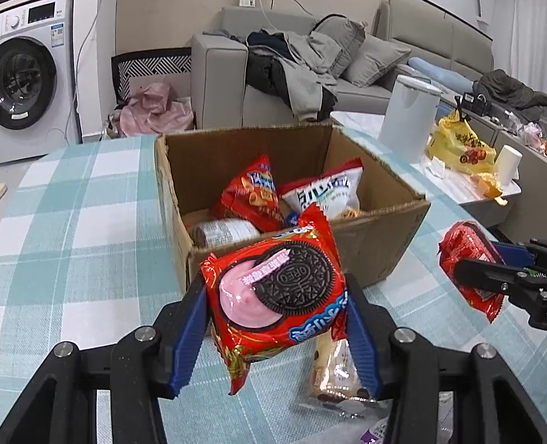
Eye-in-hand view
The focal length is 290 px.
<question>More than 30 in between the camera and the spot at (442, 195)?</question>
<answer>No</answer>
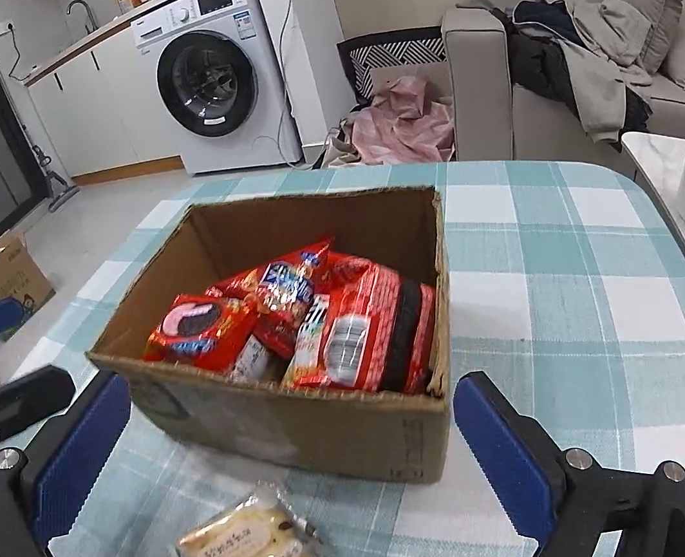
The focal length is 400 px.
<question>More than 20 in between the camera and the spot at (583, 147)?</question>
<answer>Yes</answer>
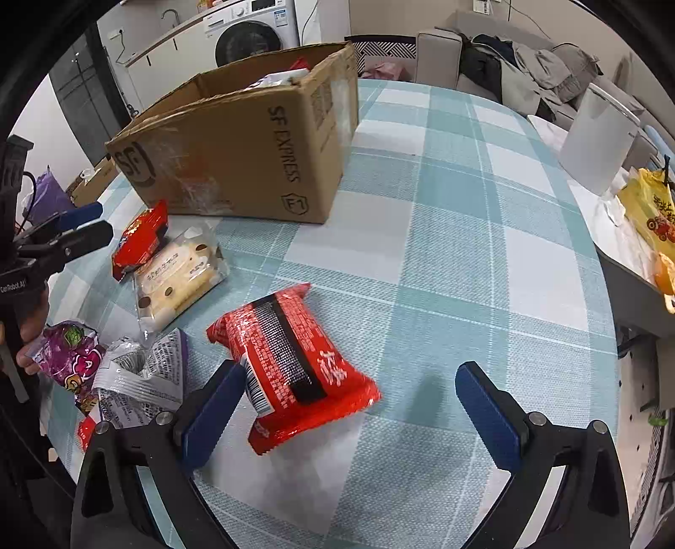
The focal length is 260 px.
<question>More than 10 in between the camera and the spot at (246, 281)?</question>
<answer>No</answer>
